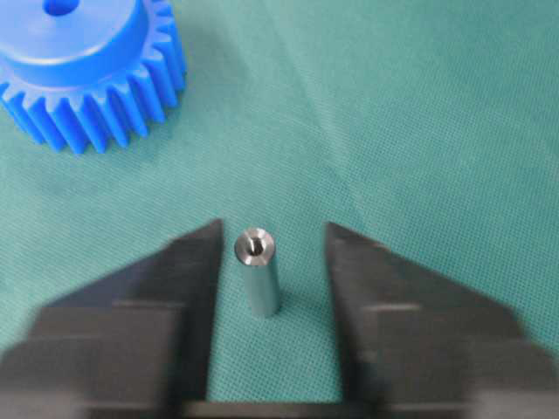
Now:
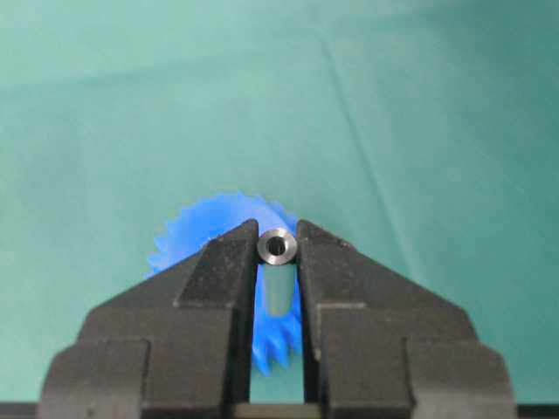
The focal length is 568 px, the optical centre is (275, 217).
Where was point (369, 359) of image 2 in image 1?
on the gripper
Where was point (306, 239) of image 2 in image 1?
on the gripper
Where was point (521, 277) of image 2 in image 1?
[404, 31]
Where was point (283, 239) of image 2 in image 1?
moved
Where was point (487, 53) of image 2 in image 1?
out of view
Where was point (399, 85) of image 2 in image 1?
out of view
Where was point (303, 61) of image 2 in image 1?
out of view
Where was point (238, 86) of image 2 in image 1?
out of view
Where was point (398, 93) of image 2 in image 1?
out of view
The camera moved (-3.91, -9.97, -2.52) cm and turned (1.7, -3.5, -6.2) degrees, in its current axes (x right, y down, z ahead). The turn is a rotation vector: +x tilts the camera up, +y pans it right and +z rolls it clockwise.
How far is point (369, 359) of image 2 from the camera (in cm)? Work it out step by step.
In image 1: it moves with the camera, so can't triangulate
Estimated depth: about 8.1 cm
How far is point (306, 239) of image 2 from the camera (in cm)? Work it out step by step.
In image 1: it moves with the camera, so can't triangulate
Estimated depth: about 13.2 cm
